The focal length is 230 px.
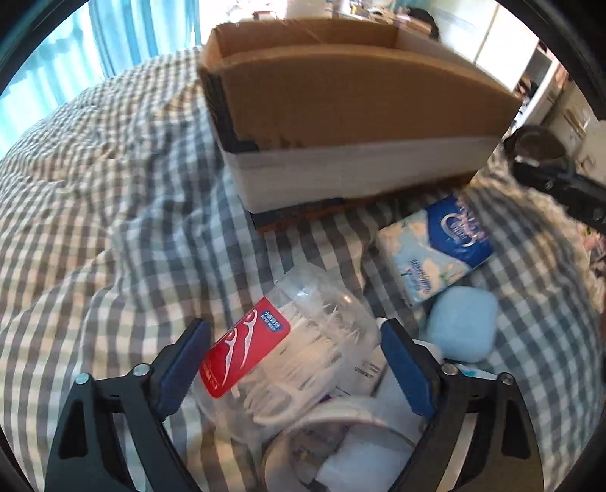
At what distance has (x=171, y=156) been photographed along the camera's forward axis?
0.191 metres

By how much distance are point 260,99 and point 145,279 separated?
123 mm

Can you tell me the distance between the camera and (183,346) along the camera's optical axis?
81mm

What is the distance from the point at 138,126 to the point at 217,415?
31.1 cm

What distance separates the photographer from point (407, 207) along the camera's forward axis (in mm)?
163

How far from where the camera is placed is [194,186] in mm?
183

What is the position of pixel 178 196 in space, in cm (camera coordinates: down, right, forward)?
(-5.3, -9.7, 17.4)

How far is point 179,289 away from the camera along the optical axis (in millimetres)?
130

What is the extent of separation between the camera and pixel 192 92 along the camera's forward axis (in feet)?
0.754

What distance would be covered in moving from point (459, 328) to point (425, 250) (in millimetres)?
54

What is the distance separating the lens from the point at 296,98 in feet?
0.238

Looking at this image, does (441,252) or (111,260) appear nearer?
(441,252)

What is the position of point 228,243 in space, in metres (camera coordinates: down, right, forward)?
(-0.011, -0.045, 0.157)

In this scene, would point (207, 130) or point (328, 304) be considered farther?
point (207, 130)

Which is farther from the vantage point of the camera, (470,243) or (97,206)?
(97,206)

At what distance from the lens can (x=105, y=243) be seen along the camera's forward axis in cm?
15.4

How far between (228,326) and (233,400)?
2.00 inches

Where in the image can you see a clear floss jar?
(299, 341)
